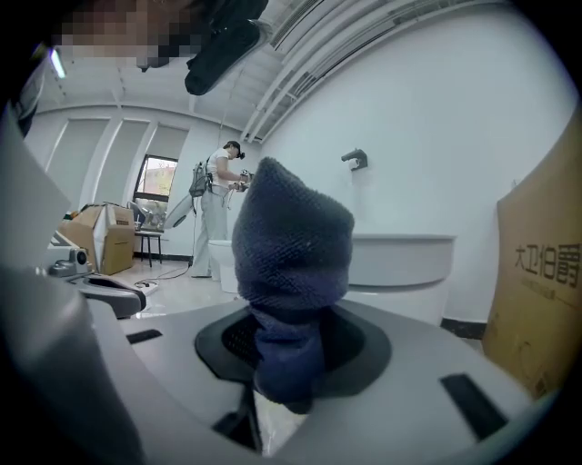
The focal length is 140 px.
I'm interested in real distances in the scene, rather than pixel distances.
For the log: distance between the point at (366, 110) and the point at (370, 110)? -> My estimate is 1.4 inches.
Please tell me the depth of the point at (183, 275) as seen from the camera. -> Around 47.4 inches.
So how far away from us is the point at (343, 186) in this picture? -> About 39.8 inches.
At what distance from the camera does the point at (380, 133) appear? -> Roughly 29.8 inches.
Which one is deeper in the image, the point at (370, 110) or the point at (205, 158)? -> The point at (205, 158) sits farther back.
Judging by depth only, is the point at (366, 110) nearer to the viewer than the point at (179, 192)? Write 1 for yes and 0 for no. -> 1
